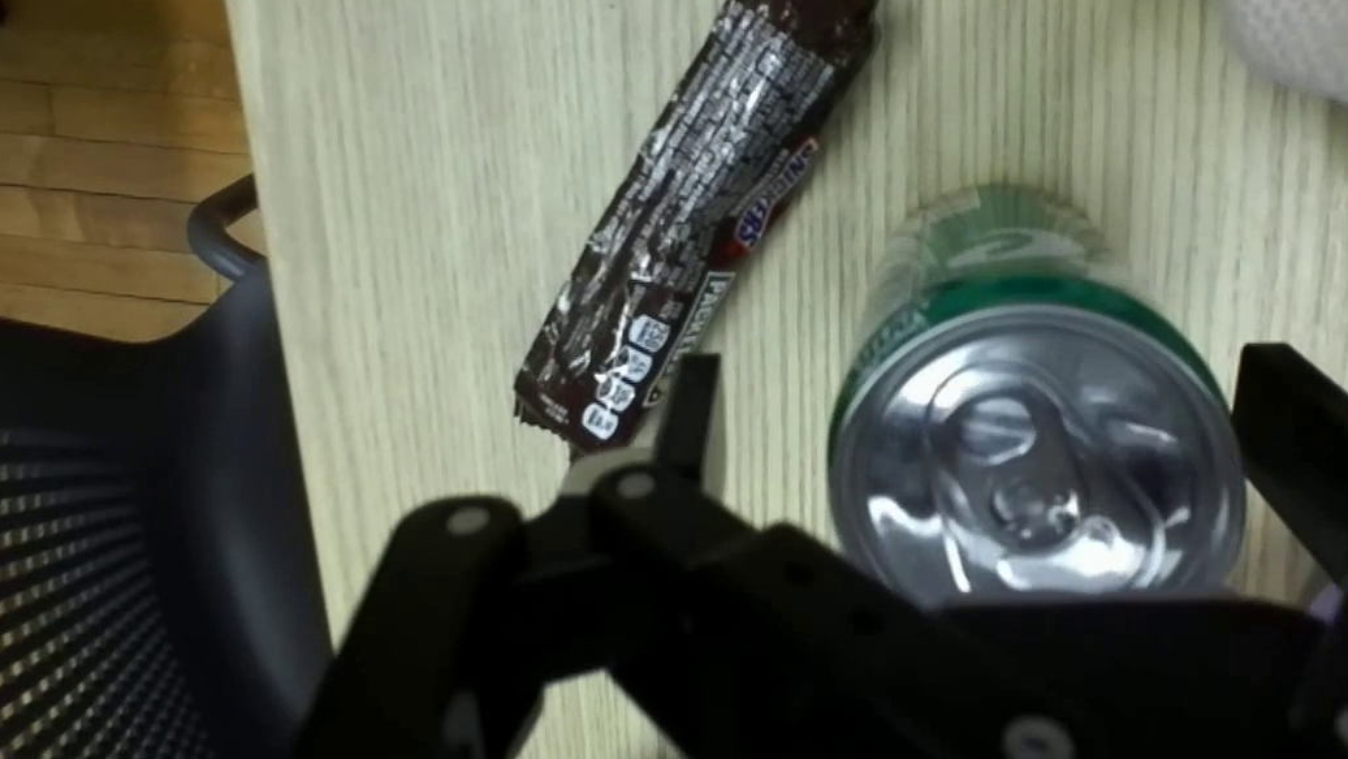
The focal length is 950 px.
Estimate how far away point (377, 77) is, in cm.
23.1
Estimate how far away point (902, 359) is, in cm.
12.5
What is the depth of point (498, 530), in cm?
10.4
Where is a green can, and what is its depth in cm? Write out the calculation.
Location: (1037, 474)
Endpoints: (837, 403), (1213, 380)
Span in pixels = √((1213 − 837)² + (403 − 380)²) = 377 px
True span ≈ 4.8 cm
Distance = focal length × true span / span in pixels = 950 × 4.8 / 377 = 12.1 cm
